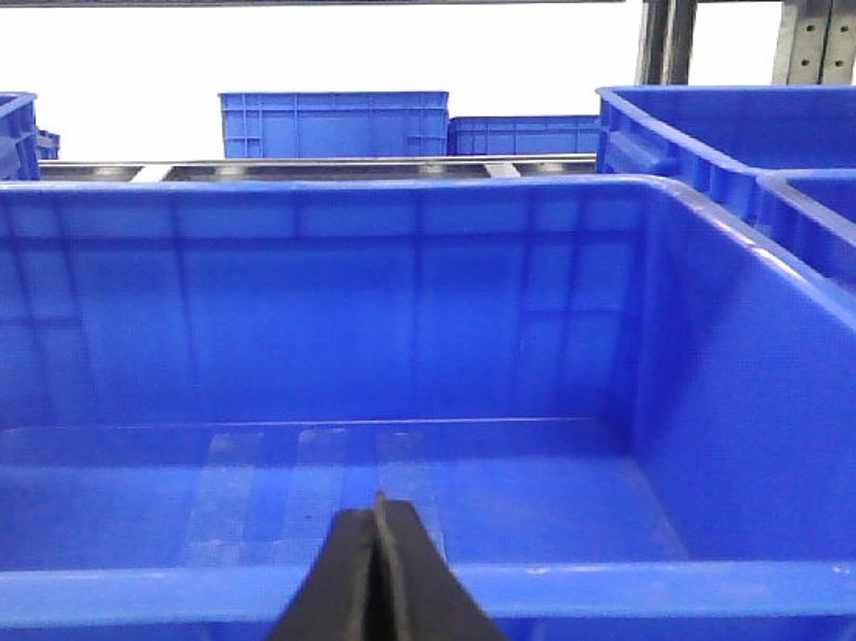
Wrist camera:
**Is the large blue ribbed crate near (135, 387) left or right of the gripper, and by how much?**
left by 0.140 meters

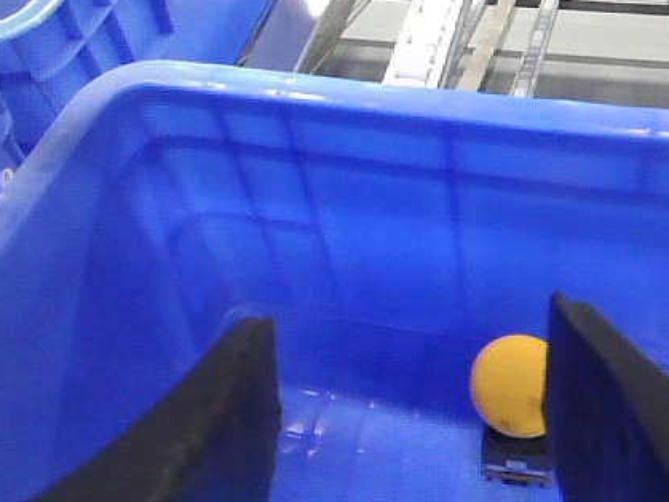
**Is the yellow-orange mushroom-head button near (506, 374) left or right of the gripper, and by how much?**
right by 0.039 meters

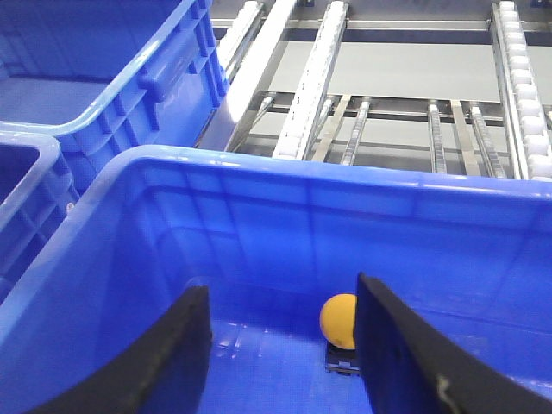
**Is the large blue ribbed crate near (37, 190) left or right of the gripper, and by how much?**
left by 0.167 meters

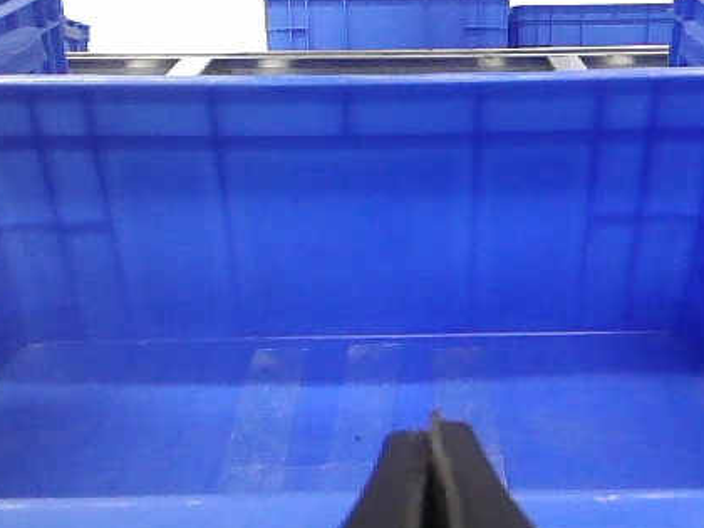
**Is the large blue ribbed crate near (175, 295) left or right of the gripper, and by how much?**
left by 0.138 meters

